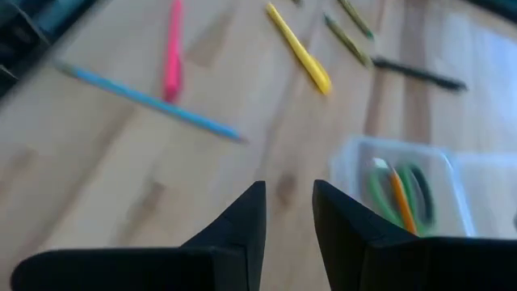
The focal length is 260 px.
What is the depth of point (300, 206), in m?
0.242
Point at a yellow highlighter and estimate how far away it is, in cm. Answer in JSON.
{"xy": [315, 69], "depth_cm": 29.9}
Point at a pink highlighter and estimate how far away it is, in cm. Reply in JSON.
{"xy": [173, 80], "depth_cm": 25.1}
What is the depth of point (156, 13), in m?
0.290
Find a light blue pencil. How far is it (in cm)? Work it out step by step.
Position in the image: (221, 129)
Edges: (56, 64), (244, 139)
Apparent span = sqrt((244 - 56)^2 + (139 - 64)^2) = 202 px
Actual span: about 18.8 cm
Distance from the camera = focal length * actual span / apparent span = 260 * 18.8 / 202 = 24.2 cm
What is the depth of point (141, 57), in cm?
26.4
